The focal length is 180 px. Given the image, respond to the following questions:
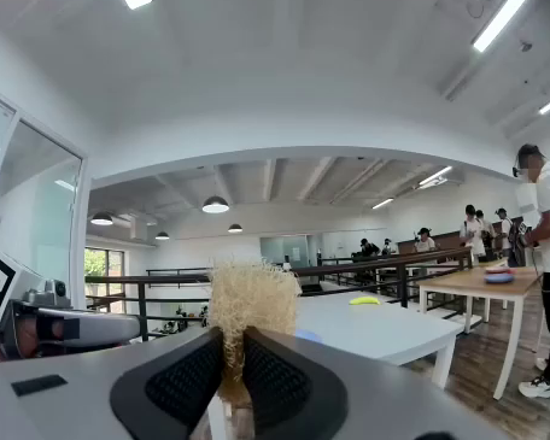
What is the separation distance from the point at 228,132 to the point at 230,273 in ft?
6.918

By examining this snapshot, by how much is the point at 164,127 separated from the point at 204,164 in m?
0.740

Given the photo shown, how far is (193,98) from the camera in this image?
6.416ft

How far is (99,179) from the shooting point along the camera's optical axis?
5.273ft

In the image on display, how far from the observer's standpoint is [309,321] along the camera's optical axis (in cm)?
87.5

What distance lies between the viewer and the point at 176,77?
1.897 meters

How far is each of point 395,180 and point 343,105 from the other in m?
4.650

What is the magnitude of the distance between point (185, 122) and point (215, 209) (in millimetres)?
1883

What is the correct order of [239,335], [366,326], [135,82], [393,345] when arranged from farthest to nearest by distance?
1. [135,82]
2. [366,326]
3. [393,345]
4. [239,335]

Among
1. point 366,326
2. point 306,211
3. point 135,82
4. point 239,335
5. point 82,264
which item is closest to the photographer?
point 239,335

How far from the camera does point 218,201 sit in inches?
133.39

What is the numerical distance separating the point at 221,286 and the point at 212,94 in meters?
2.612

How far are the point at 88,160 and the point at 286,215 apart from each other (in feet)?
18.139

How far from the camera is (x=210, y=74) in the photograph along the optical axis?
6.581ft

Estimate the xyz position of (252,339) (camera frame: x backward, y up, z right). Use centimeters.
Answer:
(-8.9, -6.7, -1.0)

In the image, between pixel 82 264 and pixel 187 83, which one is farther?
pixel 187 83

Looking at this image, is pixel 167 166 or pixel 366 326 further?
pixel 167 166

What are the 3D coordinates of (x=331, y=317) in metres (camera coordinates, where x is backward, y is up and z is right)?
(-0.916, -0.522, 0.323)

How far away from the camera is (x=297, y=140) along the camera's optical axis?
6.330 ft

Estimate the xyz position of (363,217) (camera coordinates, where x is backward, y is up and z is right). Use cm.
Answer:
(-658.1, 12.2, 325.0)

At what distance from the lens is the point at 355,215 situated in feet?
21.647

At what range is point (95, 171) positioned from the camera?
1606 millimetres
